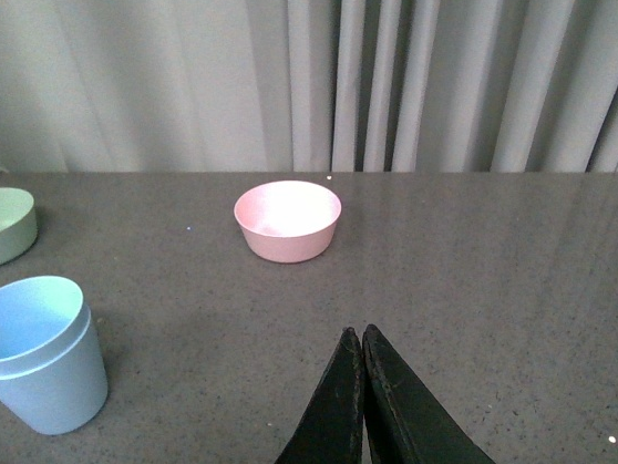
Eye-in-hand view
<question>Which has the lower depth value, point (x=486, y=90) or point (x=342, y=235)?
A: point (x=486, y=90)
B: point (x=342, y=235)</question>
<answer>B</answer>
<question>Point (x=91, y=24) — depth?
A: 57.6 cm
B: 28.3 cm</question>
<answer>A</answer>
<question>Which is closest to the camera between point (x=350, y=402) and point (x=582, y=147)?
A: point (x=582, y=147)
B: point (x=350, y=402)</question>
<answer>B</answer>
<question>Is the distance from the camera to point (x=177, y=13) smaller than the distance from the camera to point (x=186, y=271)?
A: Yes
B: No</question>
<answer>B</answer>
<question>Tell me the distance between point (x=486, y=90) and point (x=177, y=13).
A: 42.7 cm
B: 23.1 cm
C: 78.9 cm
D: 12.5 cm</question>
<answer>A</answer>
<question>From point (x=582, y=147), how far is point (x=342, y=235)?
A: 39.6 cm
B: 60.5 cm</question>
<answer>A</answer>
